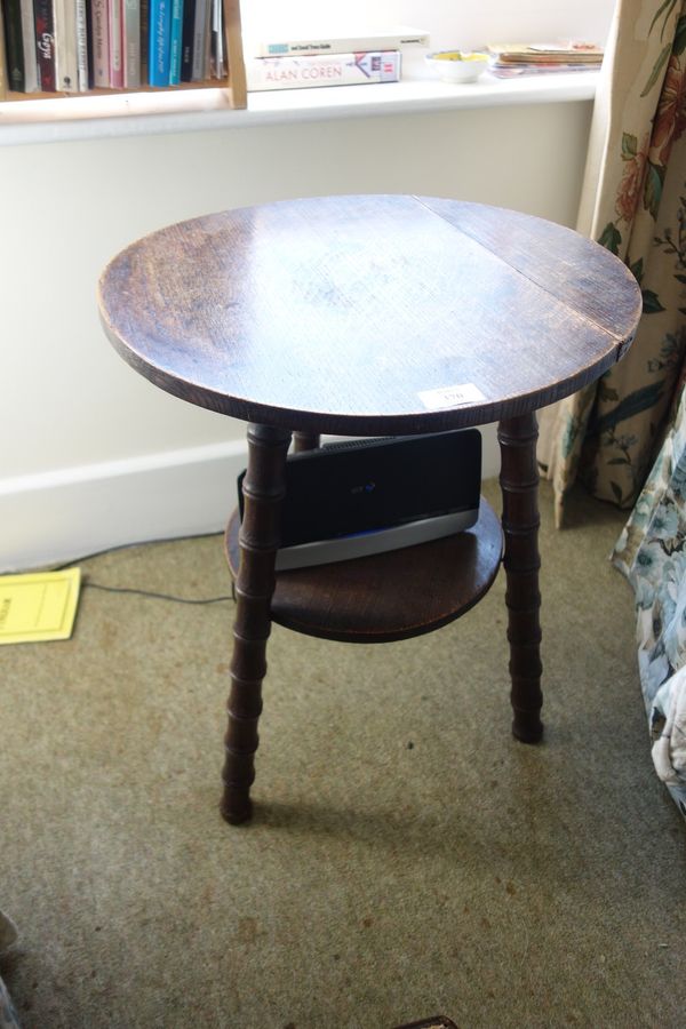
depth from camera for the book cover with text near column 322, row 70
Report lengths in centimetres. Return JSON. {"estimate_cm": 178.8}
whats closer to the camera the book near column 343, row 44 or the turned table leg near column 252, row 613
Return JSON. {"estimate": "turned table leg"}
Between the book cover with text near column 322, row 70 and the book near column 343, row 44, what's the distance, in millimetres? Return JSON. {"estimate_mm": 48}
